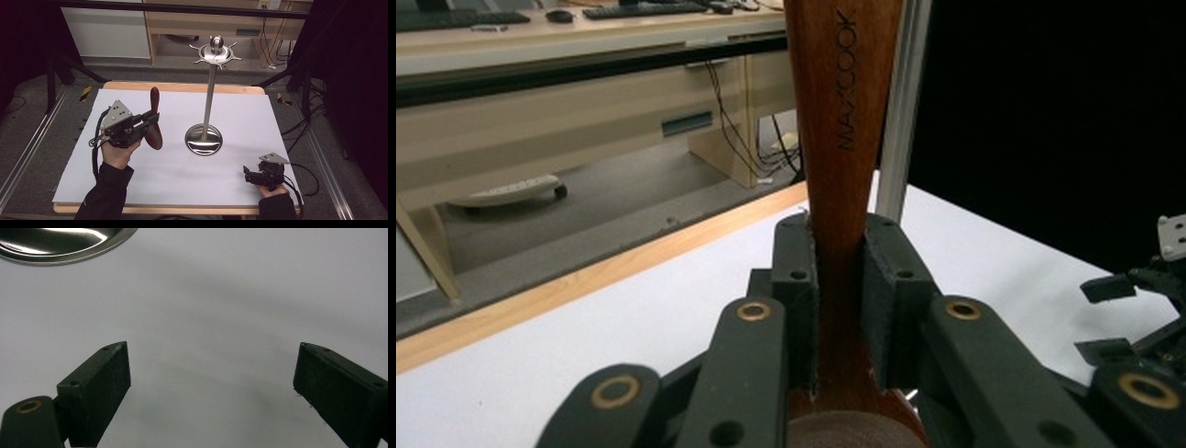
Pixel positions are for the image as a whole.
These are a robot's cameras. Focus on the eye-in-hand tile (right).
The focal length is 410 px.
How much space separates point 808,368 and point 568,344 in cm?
39.2

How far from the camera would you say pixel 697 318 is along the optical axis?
423 mm

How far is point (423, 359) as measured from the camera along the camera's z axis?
15.23 inches

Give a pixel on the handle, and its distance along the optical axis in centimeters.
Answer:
(844, 140), 8.1 centimeters

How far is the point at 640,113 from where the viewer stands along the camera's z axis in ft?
4.596

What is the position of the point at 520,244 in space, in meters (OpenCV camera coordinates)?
(-1.002, 0.078, 1.482)

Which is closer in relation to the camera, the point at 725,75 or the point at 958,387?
the point at 958,387

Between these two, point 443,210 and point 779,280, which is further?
point 443,210

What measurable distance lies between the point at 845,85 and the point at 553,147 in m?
1.443

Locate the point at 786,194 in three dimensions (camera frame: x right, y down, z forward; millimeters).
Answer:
(-8, -47, 655)

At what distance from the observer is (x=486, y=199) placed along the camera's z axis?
5.069ft

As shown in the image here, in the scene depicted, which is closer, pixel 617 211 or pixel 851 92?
pixel 851 92

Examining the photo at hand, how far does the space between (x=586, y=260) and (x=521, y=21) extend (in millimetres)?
783

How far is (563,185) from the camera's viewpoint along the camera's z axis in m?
1.754

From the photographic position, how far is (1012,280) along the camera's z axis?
0.470 m

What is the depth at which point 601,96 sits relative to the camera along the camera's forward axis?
1.297m

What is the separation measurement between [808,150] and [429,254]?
1.481m

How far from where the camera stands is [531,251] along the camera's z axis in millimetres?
1456
